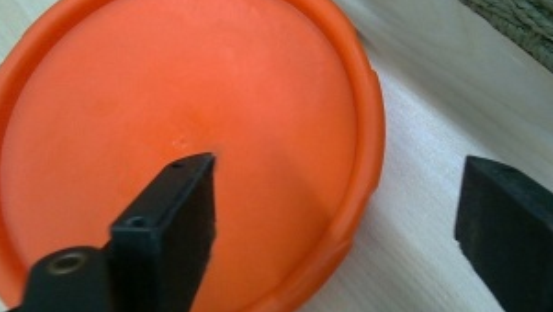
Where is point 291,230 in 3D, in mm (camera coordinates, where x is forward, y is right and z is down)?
(133, 5, 25)

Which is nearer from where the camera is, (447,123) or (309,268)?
(309,268)

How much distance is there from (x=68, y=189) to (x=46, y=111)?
0.034 m

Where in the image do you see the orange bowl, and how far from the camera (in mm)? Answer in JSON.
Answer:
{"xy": [173, 123], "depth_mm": 156}

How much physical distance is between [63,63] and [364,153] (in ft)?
0.408

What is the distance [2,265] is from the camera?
0.136m

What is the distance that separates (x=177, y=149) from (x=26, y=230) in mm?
59

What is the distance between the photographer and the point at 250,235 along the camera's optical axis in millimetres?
137

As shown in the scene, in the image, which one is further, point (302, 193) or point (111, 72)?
point (111, 72)

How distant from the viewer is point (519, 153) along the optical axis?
140 mm

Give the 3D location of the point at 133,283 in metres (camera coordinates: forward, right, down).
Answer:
(0.069, -0.024, 0.022)

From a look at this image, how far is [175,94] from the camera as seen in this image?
158 mm

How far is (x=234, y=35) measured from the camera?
0.157 m

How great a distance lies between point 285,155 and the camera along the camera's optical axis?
0.143 metres

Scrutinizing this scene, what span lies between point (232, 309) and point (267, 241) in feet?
0.078

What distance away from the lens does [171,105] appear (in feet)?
0.515

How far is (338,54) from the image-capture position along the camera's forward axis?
142 mm
